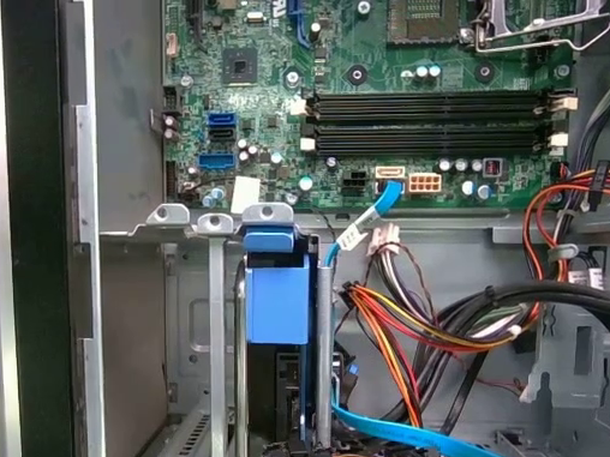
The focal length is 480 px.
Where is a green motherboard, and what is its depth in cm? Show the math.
Location: (295, 89)
Opposite edges: (165, 104), (548, 104)
Size in pixels = 548 - 165 = 383 px
Real size: about 22.5 cm
Distance from the camera = focal length * real size / size in pixels = 480 * 22.5 / 383 = 28.2 cm
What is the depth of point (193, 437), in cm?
26.9
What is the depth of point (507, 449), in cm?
28.6
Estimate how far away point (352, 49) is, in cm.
28.3
